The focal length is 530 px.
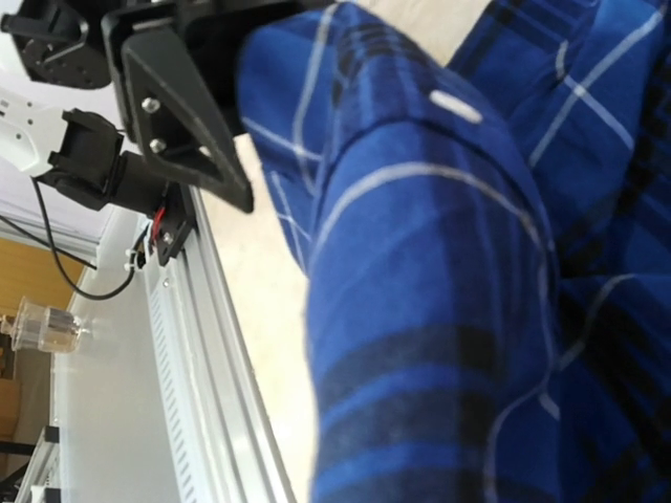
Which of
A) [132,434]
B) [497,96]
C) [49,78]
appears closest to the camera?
[497,96]

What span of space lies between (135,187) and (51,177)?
9.1 cm

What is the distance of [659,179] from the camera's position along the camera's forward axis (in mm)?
175

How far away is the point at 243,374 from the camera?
36.8cm

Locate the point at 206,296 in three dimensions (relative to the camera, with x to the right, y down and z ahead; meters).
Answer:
(-0.106, 0.038, 0.450)

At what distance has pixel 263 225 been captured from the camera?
0.40 m

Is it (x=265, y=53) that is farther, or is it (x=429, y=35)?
(x=429, y=35)

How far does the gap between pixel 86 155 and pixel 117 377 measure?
0.838 feet

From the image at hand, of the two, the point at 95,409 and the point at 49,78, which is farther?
the point at 95,409

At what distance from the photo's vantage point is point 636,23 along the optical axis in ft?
0.61

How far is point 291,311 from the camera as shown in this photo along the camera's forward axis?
34.0 centimetres

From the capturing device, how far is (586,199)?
194 mm

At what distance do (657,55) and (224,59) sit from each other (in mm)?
176

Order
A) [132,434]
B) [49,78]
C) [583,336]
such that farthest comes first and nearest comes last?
[132,434]
[49,78]
[583,336]

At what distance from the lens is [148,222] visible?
634 millimetres

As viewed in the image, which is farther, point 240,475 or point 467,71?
point 240,475

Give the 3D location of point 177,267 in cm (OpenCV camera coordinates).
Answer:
(-15.2, 1.6, 52.2)

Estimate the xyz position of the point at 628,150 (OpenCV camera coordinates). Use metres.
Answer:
(0.113, -0.038, 0.185)

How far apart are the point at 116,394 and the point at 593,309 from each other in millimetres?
543

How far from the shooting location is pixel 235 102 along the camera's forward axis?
228 mm

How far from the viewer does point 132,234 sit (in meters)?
0.68

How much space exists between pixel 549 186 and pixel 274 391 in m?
0.21

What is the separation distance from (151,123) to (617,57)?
19.2 cm
